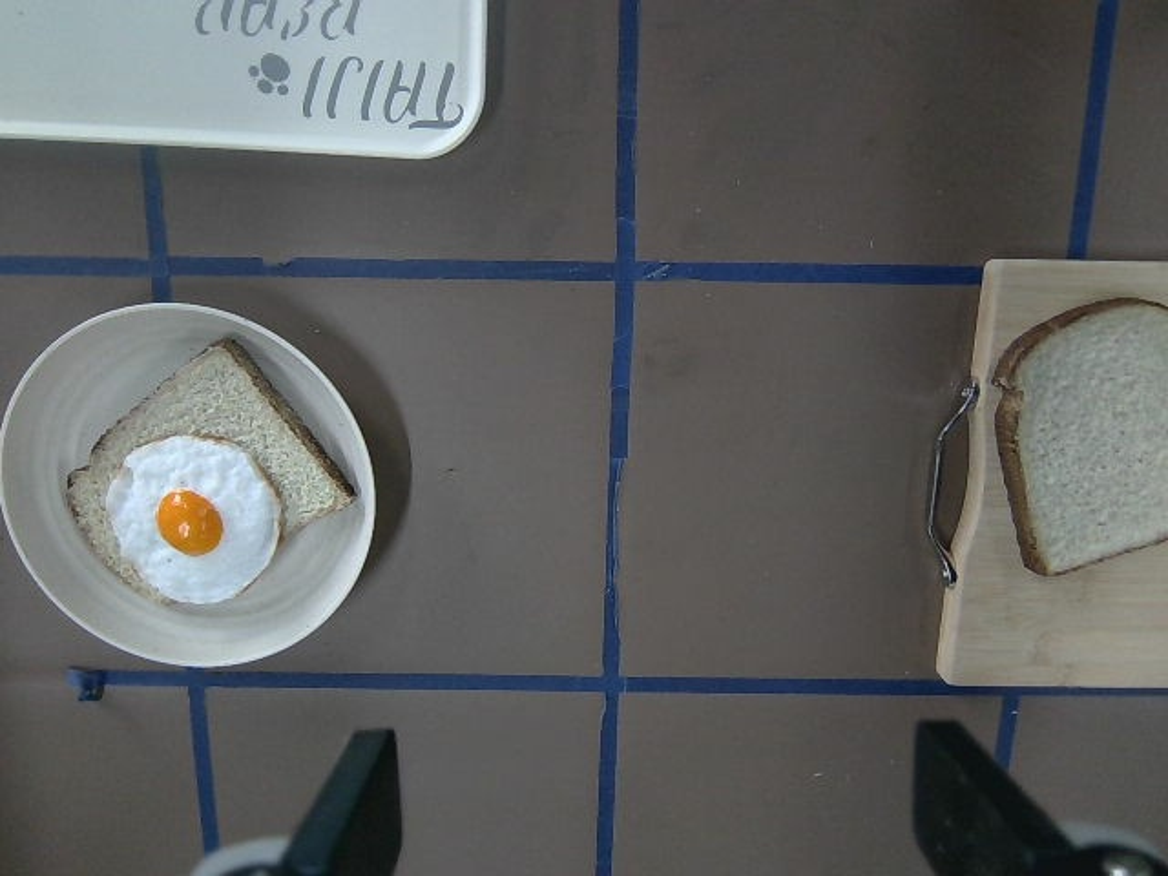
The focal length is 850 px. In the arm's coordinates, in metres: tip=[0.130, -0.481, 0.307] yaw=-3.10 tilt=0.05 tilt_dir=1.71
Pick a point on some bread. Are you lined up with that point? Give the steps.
Bread: pixel (1081, 424)
Spot straight below the gripper: (607, 452)
Gap right in the image ≈ 0.244 m
Gap up in the image ≈ 0.013 m
Image right, in the arm's axes = (cos(yaw), sin(yaw)) = (cos(-3.10), sin(-3.10)) = (-0.999, -0.042)
Image up, in the arm's axes = (-sin(yaw), cos(yaw)) = (0.042, -0.999)
Move = gap right × image right + gap up × image up = 0.244 × (-0.999, -0.042) + 0.013 × (0.042, -0.999) = (-0.243, -0.023) m
Target = tip + move = (0.130, -0.481) + (-0.243, -0.023) = (-0.113, -0.504) m
Distance to move = √((-0.243)² + (-0.023)²) = 0.244 m
Lined up (within 0.02 m)? 0.244 ≥ 0.02, so no
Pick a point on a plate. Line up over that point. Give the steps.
Plate: pixel (103, 365)
Spot straight below the gripper: (607, 452)
Gap right in the image ≈ -0.263 m
Gap up in the image ≈ 0.056 m
Image right, in the arm's axes = (cos(yaw), sin(yaw)) = (cos(-3.10), sin(-3.10)) = (-0.999, -0.042)
Image up, in the arm's axes = (-sin(yaw), cos(yaw)) = (0.042, -0.999)
Move = gap right × image right + gap up × image up = -0.263 × (-0.999, -0.042) + 0.056 × (0.042, -0.999) = (0.265, -0.045) m
Target = tip + move = (0.130, -0.481) + (0.265, -0.045) = (0.395, -0.526) m
Distance to move = √(0.265² + (-0.045)²) = 0.269 m
Lined up to begin with (within 0.02 m)? 0.269 ≥ 0.02, so no
